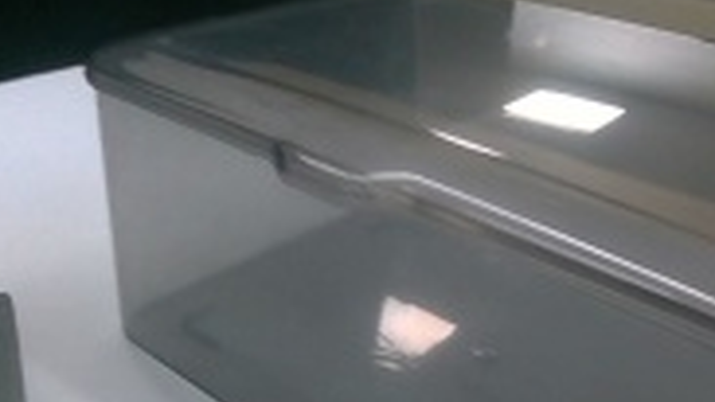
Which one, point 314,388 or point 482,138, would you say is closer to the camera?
point 482,138

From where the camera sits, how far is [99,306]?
1.039 ft

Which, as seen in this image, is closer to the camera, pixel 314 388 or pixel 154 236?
pixel 314 388

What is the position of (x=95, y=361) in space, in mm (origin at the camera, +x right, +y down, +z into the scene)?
(-89, 55, 286)

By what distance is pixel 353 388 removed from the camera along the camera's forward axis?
22.1cm

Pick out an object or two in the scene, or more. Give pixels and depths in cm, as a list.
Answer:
- box (509, 306): 17.7 cm

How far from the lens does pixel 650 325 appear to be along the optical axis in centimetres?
15.6

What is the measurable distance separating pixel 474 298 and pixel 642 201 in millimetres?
40

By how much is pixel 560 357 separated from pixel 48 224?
271 mm

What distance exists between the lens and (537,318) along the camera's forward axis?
17.3 centimetres

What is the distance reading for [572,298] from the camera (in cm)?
16.6

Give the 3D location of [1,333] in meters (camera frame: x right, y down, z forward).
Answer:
(-0.035, 0.013, 0.084)

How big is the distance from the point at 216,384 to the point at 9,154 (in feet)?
0.788

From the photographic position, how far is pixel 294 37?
285 mm

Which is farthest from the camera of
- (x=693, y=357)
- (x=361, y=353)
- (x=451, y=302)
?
(x=361, y=353)

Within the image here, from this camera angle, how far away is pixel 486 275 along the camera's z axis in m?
0.179

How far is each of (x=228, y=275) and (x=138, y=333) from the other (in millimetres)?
66

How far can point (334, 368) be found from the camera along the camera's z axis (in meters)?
0.224
